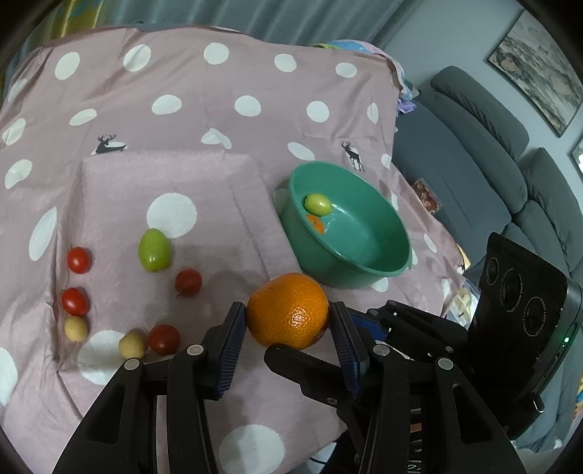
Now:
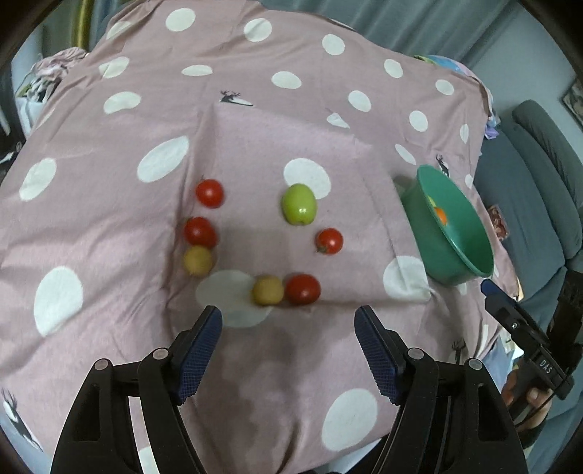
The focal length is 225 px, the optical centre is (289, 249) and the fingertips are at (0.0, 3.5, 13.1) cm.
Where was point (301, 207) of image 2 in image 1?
[151, 256]
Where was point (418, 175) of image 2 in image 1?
[292, 178]
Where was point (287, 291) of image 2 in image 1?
[149, 344]
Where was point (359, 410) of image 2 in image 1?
[259, 443]
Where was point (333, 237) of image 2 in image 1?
[189, 278]
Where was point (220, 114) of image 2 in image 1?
[88, 169]
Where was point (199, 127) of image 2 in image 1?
[68, 191]
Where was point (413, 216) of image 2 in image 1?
[290, 226]
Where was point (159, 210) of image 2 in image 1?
[41, 289]
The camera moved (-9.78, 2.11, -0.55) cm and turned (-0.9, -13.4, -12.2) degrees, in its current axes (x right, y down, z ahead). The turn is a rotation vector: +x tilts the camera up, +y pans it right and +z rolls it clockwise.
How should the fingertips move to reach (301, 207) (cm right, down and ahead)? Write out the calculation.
Same point in image 1: (151, 256)
Lens distortion: too large to triangulate
Depth by eye ≈ 22.1 cm
Right of the camera = (x − centre x) × depth ÷ focal length = (301 − 289) × 22.1 ÷ 225 = 1.2 cm
Down from the camera = (y − centre y) × depth ÷ focal length = (207 − 249) × 22.1 ÷ 225 = -4.1 cm
Offset = (right, down, depth) − fingertips = (1.2, -4.1, 22.1) − (0.0, 3.5, 13.1) = (1.2, -7.6, 9.0) cm
Is that point where the fingertips would close? no
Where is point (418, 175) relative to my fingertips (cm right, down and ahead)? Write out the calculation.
Same point in image 1: (292, 178)
Lens distortion: too large to triangulate
Depth by eye ≈ 26.4 cm
Right of the camera ≈ 18.0 cm
Down from the camera ≈ -10.3 cm
Offset = (right, down, depth) − fingertips = (18.0, -10.3, 26.4) − (0.0, 3.5, 13.1) = (18.0, -13.8, 13.3) cm
Is that point where the fingertips would close? no
